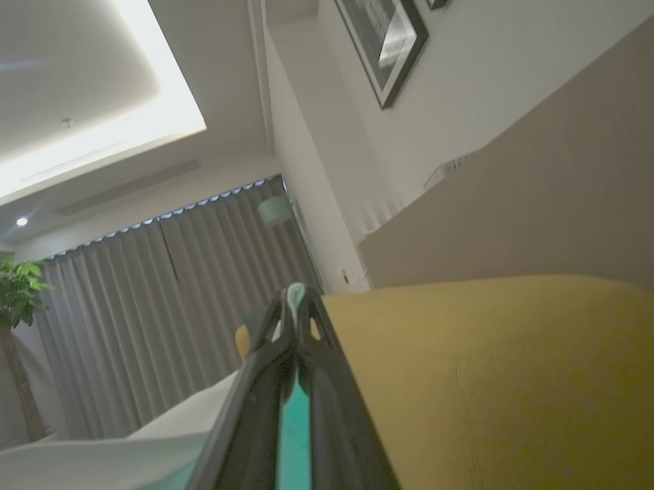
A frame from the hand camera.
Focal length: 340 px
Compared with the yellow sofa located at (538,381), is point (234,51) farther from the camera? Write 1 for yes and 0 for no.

1

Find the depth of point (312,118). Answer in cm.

178.6 cm.

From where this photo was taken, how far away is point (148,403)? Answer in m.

3.157 m.

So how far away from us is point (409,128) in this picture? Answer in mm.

1375 mm.

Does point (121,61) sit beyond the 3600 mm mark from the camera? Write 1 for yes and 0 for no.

0

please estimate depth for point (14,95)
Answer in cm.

185.1 cm.

